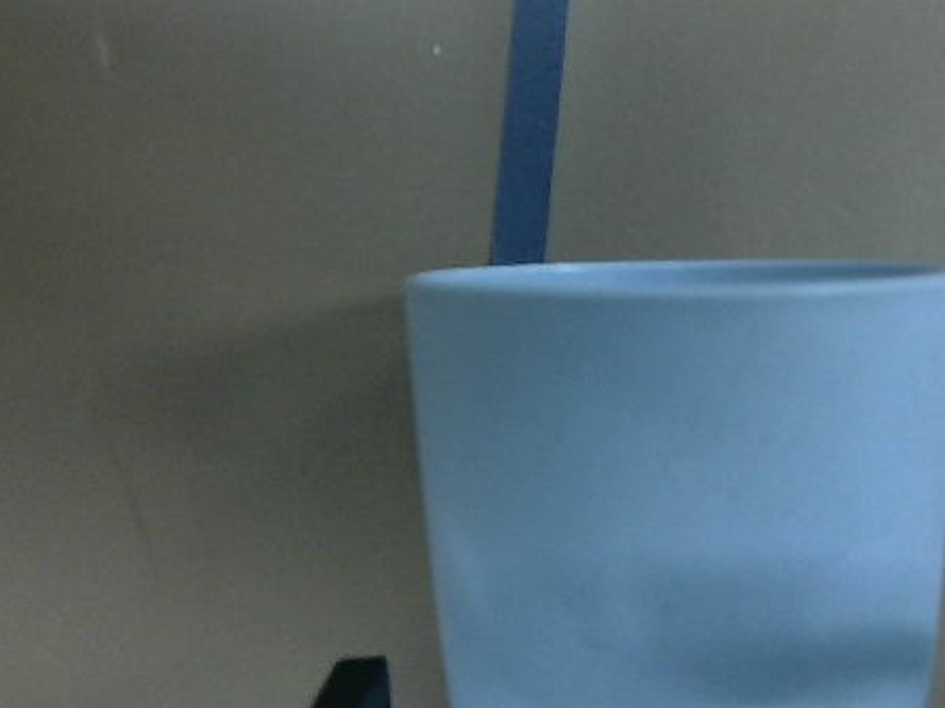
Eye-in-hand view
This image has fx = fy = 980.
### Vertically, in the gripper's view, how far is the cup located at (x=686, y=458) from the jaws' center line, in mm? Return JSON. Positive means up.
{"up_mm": 35}

